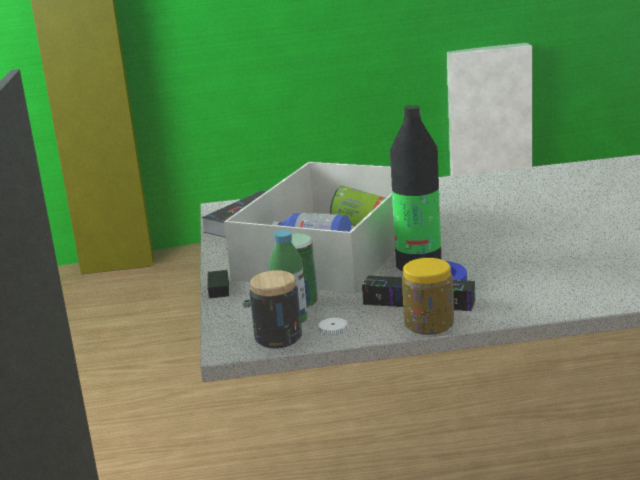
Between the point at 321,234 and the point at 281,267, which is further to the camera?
the point at 321,234

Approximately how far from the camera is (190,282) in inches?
160.56

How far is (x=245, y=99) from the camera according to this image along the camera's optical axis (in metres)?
4.326

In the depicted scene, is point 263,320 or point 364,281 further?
point 364,281

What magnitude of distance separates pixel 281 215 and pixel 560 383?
56.82 inches

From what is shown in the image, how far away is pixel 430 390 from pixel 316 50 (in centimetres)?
184.1

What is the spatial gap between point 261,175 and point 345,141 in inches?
16.64

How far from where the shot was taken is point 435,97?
4.551 meters

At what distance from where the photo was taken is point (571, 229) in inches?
77.86

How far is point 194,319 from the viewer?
3741mm

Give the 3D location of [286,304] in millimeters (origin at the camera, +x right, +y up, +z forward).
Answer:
(-54, -104, 1566)

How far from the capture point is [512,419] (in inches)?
114.95

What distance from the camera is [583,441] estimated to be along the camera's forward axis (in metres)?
2.785

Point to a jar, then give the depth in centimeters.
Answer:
(275, 309), 156.3 centimeters

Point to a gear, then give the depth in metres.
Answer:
(333,326), 1.631 metres

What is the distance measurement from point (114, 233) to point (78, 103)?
58.4 cm

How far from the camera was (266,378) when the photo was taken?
3269 millimetres

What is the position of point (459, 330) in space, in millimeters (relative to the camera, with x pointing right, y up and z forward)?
(231, -150, 1604)
